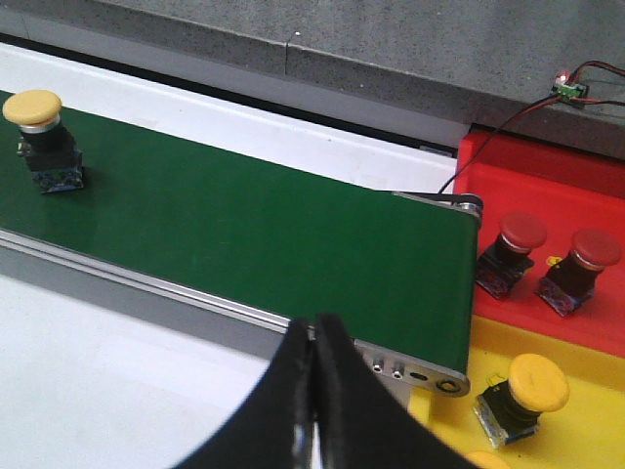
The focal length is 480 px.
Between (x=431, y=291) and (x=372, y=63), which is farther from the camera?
(x=372, y=63)

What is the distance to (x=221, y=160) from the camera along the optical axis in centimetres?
43.1

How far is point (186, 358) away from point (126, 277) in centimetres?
8.0

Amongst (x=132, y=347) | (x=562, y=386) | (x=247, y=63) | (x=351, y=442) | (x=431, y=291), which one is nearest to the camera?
(x=351, y=442)

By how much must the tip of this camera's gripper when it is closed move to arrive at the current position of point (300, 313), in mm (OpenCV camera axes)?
(-9, 30, 218)

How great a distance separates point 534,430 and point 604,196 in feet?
1.054

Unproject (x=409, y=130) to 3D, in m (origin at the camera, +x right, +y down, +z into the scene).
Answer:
(0.119, -0.110, 0.572)

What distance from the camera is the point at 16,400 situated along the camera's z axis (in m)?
0.347

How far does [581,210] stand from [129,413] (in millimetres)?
481

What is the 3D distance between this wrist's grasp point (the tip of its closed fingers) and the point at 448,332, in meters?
0.239

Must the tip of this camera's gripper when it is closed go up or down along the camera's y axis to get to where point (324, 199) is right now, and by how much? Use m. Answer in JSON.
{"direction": "up", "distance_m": 0.052}

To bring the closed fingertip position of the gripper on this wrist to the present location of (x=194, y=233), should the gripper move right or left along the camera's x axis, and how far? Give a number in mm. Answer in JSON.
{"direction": "left", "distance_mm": 92}

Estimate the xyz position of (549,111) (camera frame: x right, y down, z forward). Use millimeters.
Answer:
(241, -112, 487)

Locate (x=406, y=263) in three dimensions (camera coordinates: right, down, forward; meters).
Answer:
(0.075, 0.031, 0.371)

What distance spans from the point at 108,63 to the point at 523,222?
541 millimetres

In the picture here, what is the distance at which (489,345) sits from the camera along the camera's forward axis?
0.397 m

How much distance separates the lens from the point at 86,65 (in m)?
0.635

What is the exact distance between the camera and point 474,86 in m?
0.500

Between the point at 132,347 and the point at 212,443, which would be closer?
the point at 212,443

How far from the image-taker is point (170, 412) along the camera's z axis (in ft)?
1.148

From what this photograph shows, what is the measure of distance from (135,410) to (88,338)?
0.243 ft

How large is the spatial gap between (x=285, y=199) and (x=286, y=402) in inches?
13.14

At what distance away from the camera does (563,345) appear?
37.8 cm

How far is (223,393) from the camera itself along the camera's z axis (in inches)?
14.28

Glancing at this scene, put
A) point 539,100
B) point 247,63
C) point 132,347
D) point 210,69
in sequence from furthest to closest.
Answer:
1. point 210,69
2. point 247,63
3. point 539,100
4. point 132,347

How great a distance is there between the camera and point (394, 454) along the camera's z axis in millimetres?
62
